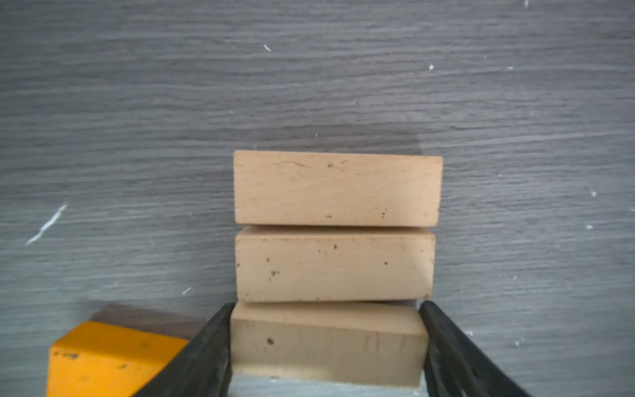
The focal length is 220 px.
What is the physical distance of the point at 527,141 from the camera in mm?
96

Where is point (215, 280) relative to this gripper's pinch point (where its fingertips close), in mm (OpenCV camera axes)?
(-47, -14, 2)

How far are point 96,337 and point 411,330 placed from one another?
12.1 cm

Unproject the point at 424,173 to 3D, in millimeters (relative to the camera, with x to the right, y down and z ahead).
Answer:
(36, -5, 80)

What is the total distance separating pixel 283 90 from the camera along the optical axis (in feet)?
0.291

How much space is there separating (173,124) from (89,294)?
78 mm

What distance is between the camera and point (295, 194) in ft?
0.260

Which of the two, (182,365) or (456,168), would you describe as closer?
(182,365)

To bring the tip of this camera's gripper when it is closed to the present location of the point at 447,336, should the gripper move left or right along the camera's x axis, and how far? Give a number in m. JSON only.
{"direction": "right", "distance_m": 0.042}

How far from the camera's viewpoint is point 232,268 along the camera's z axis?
0.096m

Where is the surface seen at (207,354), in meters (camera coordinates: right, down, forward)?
(-0.039, 0.051, 0.074)

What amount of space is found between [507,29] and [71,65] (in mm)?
172

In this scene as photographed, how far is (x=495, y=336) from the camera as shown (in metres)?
0.106

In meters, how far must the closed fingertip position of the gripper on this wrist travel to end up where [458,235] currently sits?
0.068

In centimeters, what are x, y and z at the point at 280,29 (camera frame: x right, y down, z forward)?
(-1.7, -5.8, 8.6)

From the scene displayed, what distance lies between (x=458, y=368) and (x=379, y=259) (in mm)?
37

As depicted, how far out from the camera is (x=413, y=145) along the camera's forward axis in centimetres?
9.4

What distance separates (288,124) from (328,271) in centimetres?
5.6

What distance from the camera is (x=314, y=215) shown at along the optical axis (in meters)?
0.080

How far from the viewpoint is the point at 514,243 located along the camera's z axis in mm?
101

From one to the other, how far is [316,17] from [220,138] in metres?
0.058

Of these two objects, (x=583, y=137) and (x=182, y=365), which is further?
(x=583, y=137)

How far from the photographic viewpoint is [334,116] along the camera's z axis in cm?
9.1
